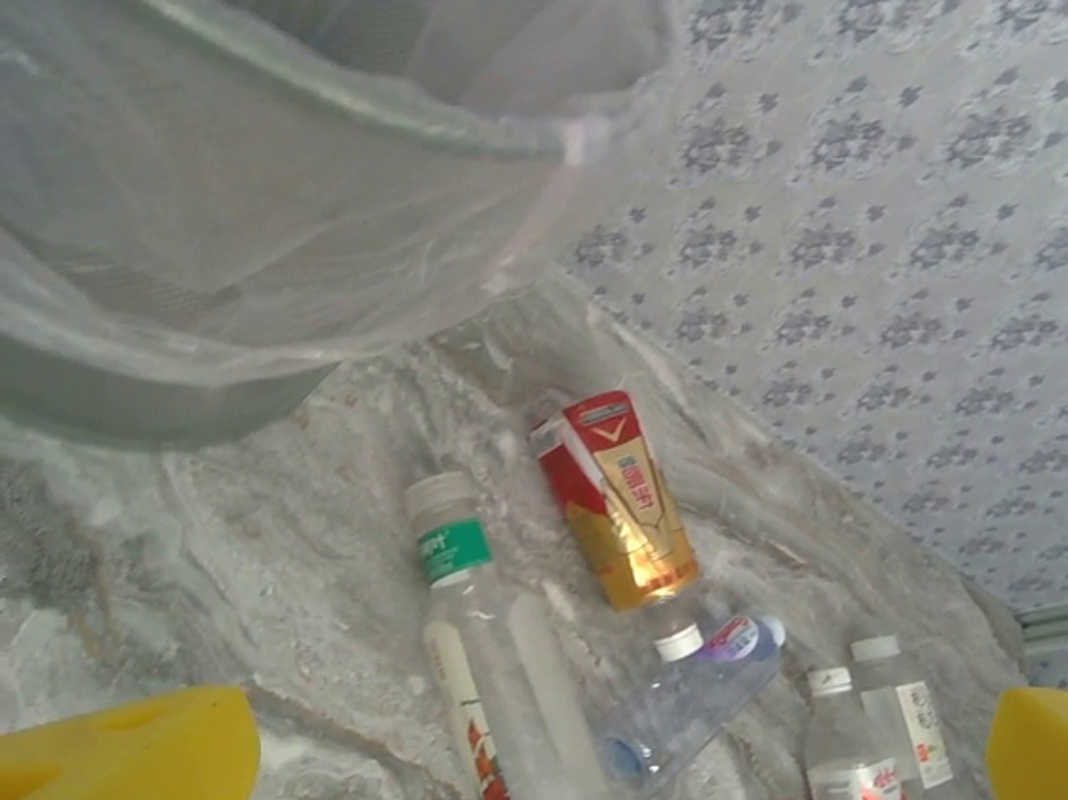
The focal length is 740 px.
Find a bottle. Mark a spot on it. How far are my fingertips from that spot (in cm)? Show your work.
Where the fingertips would meet: pixel (620, 729), depth: about 9.3 cm
Bottle: pixel (518, 727), depth: about 37.2 cm
Forward = object depth - fingertip depth = 37.2 - 9.3 = 27.9 cm
Right of the fingertips: about -4.7 cm
Down from the fingertips: about 10.4 cm
Straight-line distance = sqrt(forward^2 + right^2 + down^2) = sqrt(27.9^2 + (-4.7)^2 + 10.4^2) = 30.1 cm
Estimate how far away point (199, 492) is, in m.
0.373
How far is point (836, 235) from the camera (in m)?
0.549
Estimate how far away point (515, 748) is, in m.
0.368
